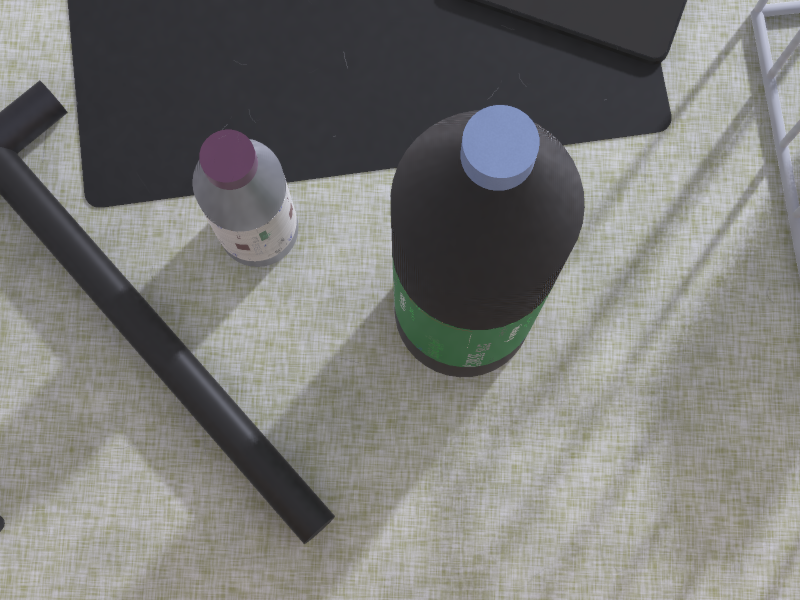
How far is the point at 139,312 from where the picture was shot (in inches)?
29.30

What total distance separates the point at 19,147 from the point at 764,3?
497mm

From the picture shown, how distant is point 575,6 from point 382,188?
180mm

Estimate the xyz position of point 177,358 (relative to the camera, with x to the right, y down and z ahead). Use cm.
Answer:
(-13.7, 3.6, 73.7)

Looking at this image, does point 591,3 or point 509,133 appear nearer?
point 509,133

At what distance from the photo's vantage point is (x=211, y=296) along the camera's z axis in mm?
771

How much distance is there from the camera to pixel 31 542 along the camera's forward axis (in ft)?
2.422

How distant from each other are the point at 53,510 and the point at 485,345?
0.969 ft

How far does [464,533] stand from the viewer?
29.06 inches

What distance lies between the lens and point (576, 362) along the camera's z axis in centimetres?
76.1

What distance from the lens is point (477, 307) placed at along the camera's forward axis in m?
0.556

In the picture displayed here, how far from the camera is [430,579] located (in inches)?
28.83

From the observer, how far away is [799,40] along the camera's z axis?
0.734 meters

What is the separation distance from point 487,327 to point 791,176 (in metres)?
0.289

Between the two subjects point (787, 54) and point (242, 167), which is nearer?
point (242, 167)

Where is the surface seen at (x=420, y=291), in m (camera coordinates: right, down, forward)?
(0.010, -0.004, 0.575)

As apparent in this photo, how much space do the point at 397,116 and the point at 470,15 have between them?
0.088 metres

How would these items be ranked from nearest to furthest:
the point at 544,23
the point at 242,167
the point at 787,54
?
1. the point at 242,167
2. the point at 787,54
3. the point at 544,23

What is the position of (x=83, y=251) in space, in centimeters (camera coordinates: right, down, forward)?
(-19.9, -3.0, 75.2)

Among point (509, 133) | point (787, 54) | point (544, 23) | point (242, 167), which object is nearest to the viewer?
point (509, 133)

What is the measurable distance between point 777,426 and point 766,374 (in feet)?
0.109

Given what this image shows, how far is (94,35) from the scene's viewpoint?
81.0cm
